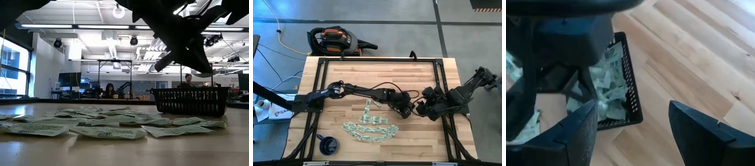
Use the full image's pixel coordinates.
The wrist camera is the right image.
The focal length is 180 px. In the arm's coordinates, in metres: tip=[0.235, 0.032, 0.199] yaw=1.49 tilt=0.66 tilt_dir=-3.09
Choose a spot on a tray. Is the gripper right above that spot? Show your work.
Tray: at (624, 81)
Going straight down, the gripper lands at: (637, 120)
Offset right in the image ≈ -0.021 m
Offset up in the image ≈ 0.063 m
Image right, in the arm's axes = (cos(yaw), sin(yaw)) = (cos(1.49), sin(1.49)) = (0.081, 0.997)
Image up, in the arm's axes = (-sin(yaw), cos(yaw)) = (-0.997, 0.081)
Move = offset right × image right + offset up × image up = -0.021 × (0.081, 0.997) + 0.063 × (-0.997, 0.081) = (-0.065, -0.016) m
Goal = tip + move = (0.235, 0.032) + (-0.065, -0.016) = (0.170, 0.016) m
Distance to move = √((-0.065)² + (-0.016)²) = 0.067 m
Lined up (within 0.02 m)? 0.067 ≥ 0.02, so no
